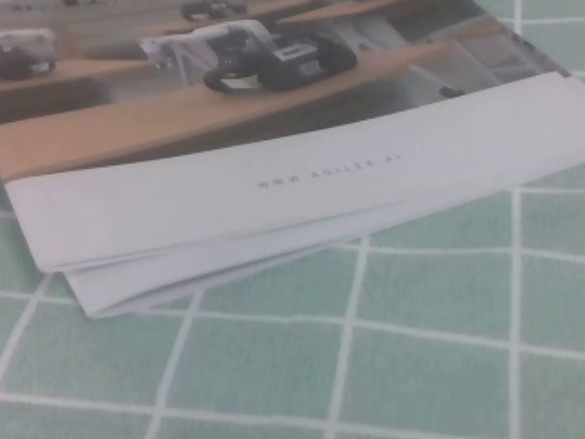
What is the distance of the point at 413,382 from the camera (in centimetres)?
30.0

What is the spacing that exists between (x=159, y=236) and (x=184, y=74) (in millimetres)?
101

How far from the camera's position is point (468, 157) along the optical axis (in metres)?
0.382

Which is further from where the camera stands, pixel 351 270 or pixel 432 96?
pixel 432 96

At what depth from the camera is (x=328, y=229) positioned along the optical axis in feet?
1.151

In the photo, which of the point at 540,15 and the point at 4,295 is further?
the point at 540,15

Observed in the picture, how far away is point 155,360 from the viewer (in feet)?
1.010

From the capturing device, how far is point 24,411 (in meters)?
0.293

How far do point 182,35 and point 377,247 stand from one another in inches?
5.93

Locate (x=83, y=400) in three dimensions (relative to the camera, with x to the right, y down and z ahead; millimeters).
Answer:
(-57, 50, 296)

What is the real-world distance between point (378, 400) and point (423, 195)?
0.307 ft

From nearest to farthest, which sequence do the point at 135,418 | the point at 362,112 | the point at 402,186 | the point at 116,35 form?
1. the point at 135,418
2. the point at 402,186
3. the point at 362,112
4. the point at 116,35

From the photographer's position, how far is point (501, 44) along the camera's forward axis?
445 millimetres

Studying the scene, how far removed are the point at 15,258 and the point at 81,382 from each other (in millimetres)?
61

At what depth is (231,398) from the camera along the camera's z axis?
0.296m

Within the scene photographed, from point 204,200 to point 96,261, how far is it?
0.044m

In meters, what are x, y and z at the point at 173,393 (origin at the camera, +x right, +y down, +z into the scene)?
(-0.033, 0.048, 0.298)

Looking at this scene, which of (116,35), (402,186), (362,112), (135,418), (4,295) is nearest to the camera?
(135,418)

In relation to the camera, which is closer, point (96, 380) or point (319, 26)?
point (96, 380)

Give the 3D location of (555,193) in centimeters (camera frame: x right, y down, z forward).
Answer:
(8.9, -0.9, 36.9)

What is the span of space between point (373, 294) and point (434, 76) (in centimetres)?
12.7

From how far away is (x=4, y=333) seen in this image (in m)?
0.317

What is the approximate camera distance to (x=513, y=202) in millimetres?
365
